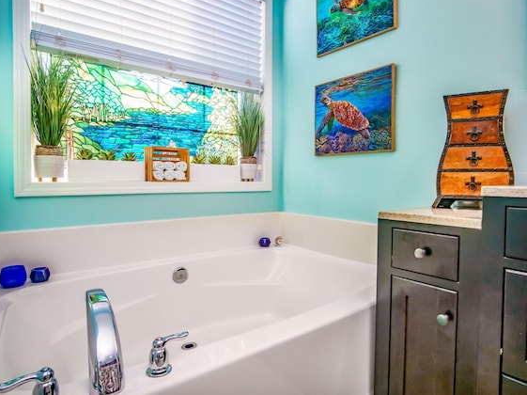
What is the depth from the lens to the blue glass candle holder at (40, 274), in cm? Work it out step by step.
Edges: (29, 274), (50, 274)
Real size across the line of sight ≈ 9.6 cm
Size in the image = 50 − 29 = 21 px
Focal length ≈ 320 px
Depth = focal length × real size ÷ size in the image = 320 × 9.6 ÷ 21 = 146.3 cm
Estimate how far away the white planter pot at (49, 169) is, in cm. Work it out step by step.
Edges: (34, 168), (64, 168)
Real size across the line of sight ≈ 14.7 cm
Size in the image = 64 − 34 = 30 px
Depth = focal length × real size ÷ size in the image = 320 × 14.7 ÷ 30 = 156.8 cm
